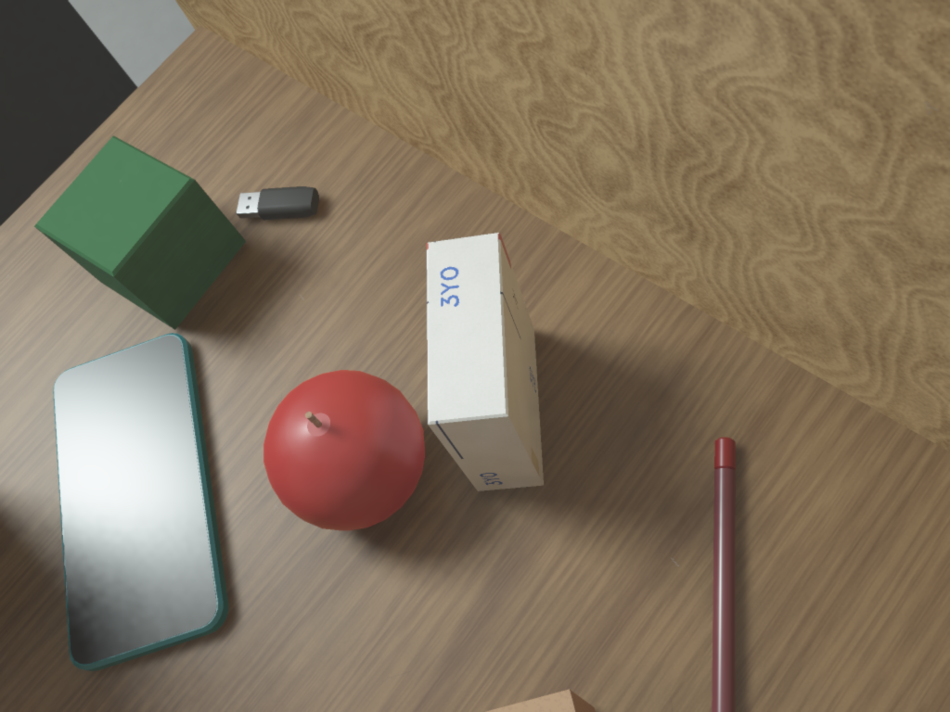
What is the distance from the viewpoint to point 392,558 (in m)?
0.372

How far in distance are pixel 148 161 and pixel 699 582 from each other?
0.294 m

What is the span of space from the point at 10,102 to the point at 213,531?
0.567m

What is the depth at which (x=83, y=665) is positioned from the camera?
1.223 feet

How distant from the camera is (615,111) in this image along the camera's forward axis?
30.5 cm

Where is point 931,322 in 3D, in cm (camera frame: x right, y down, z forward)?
(14.0, -1.0, 28.3)

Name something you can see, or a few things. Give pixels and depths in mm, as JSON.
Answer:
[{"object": "USB stick", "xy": [279, 203], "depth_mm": 447}, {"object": "phone", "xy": [136, 505], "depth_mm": 397}]

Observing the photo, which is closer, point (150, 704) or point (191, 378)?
point (150, 704)

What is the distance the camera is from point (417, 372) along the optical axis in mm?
404

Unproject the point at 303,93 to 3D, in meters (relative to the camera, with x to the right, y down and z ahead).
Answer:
(-0.090, -0.138, 0.486)

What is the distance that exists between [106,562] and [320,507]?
0.114 meters

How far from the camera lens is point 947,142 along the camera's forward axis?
0.219m

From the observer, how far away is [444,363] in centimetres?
31.2

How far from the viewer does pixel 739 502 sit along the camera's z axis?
0.352 metres

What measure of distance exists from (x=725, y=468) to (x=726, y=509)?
16 mm

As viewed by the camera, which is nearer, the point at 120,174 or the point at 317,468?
the point at 317,468

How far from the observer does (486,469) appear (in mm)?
350

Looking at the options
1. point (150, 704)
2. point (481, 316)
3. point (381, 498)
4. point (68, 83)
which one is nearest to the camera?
point (481, 316)
